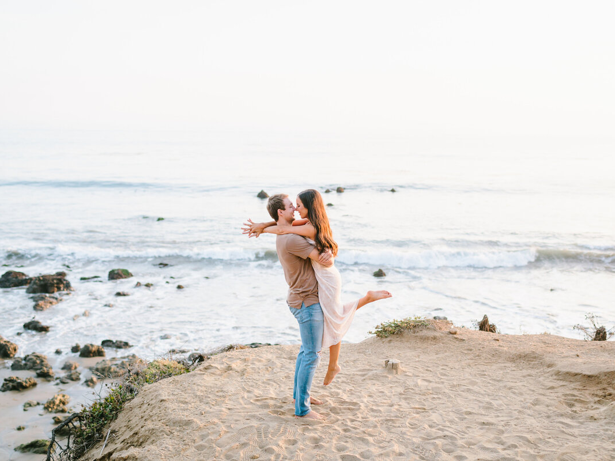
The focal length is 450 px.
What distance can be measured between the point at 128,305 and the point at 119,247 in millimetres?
6680

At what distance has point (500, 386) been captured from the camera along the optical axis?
562 centimetres

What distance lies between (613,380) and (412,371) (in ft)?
7.72

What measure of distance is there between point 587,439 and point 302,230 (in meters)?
3.12

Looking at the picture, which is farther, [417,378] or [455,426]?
[417,378]

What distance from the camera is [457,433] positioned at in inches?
171

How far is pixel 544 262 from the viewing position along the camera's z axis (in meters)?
15.6

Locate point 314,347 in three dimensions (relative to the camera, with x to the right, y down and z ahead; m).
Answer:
(0.06, 1.09, 4.22)

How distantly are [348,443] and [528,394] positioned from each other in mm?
2488

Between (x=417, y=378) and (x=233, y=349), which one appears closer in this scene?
(x=417, y=378)

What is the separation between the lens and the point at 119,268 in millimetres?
14246

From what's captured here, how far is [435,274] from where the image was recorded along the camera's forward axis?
14.4 meters

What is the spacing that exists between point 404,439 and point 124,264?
13030mm

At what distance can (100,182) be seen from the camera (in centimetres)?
3432

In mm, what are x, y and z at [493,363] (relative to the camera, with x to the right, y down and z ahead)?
(2666, 1904, 6510)

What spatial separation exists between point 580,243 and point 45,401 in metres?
18.1

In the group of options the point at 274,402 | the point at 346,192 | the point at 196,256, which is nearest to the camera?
the point at 274,402

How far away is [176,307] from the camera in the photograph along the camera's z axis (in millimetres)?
11150

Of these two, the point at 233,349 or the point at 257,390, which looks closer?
the point at 257,390

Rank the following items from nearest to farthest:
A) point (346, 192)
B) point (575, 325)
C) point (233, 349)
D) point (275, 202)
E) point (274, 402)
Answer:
point (275, 202) < point (274, 402) < point (233, 349) < point (575, 325) < point (346, 192)

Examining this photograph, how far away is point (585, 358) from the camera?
6.37 metres

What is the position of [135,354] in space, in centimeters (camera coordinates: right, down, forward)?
(-327, 236, 865)

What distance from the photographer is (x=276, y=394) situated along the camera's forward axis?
5.45m
